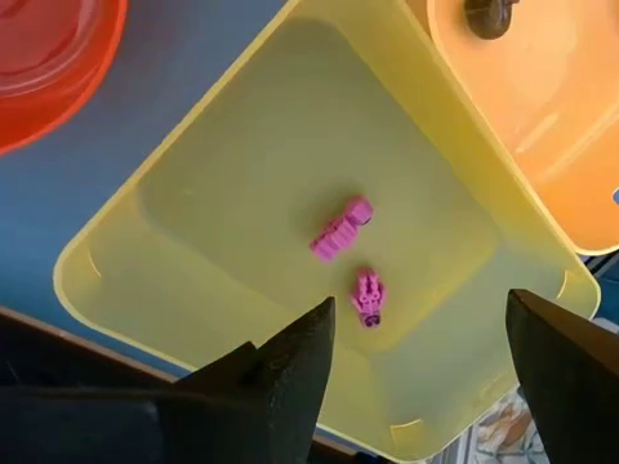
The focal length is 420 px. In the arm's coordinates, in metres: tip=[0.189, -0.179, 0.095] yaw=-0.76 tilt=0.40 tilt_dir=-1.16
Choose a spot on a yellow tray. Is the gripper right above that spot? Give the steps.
Yellow tray: at (188, 205)
Where the gripper would land: (314, 179)
Offset right in the picture ~ -0.055 m
Offset up in the picture ~ -0.004 m
Picture right, in the arm's axes = (cos(yaw), sin(yaw)) = (cos(-0.76), sin(-0.76)) = (0.725, -0.689)
Picture up, in the arm's axes = (-sin(yaw), cos(yaw)) = (0.689, 0.725)
Move = offset right * picture right + offset up * picture up = -0.055 * (0.725, -0.689) + (-0.004) * (0.689, 0.725) = (-0.043, 0.035) m
Target = tip + move = (0.189, -0.179) + (-0.043, 0.035) = (0.146, -0.144) m
Length of the move = sqrt((-0.043)**2 + 0.035**2) = 0.055 m
Lined up (within 0.02 m)? 0.055 >= 0.02, so no
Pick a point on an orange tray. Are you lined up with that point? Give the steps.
Orange tray: at (575, 116)
Where the gripper would land: (314, 179)
Offset right in the picture ~ 0.138 m
Offset up in the picture ~ 0.019 m
Picture right, in the arm's axes = (cos(yaw), sin(yaw)) = (cos(-0.76), sin(-0.76)) = (0.725, -0.689)
Picture up, in the arm's axes = (-sin(yaw), cos(yaw)) = (0.689, 0.725)
Move = offset right * picture right + offset up * picture up = 0.138 * (0.725, -0.689) + 0.019 * (0.689, 0.725) = (0.113, -0.081) m
Target = tip + move = (0.189, -0.179) + (0.113, -0.081) = (0.302, -0.260) m
Length of the move = sqrt(0.113**2 + (-0.081)**2) = 0.139 m
Lined up (within 0.02 m)? 0.139 >= 0.02, so no
